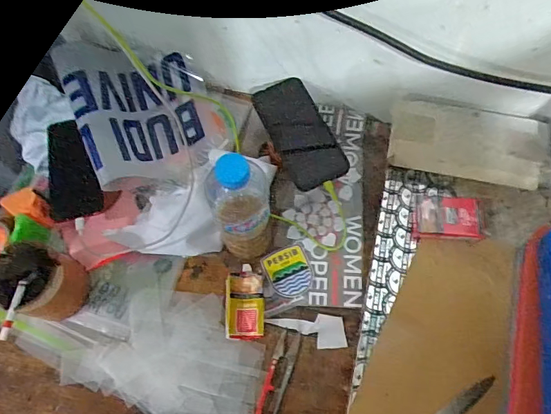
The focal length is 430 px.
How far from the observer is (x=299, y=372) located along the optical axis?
542 millimetres

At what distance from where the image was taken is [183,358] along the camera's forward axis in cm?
55.4

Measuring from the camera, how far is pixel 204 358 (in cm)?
55.5

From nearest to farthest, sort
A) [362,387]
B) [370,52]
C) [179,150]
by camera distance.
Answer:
[362,387] < [370,52] < [179,150]

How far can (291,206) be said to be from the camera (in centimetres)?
63.6

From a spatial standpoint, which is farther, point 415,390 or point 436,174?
point 436,174

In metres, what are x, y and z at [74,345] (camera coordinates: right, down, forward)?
(-0.271, 0.186, 0.581)

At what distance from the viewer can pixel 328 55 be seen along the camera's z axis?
600mm

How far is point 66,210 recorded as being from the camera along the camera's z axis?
68.3 centimetres

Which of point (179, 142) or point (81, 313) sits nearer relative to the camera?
point (81, 313)

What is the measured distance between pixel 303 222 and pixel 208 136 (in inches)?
8.41

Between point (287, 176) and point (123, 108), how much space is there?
0.265 meters

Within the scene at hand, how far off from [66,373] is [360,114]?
0.557m

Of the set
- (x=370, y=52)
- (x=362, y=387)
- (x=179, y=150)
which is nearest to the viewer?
(x=362, y=387)

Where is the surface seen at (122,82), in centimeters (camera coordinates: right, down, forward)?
(-23.3, -18.8, 65.4)

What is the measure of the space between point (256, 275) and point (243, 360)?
11.0 centimetres

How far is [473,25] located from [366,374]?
0.417 m

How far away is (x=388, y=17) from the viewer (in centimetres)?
50.5

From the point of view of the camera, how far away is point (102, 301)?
59.3 cm

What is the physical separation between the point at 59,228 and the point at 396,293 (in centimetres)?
49.6

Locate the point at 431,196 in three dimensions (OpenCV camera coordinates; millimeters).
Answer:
(203, -14, 562)

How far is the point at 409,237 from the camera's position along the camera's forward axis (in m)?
0.557

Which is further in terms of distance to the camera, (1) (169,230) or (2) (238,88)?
(2) (238,88)
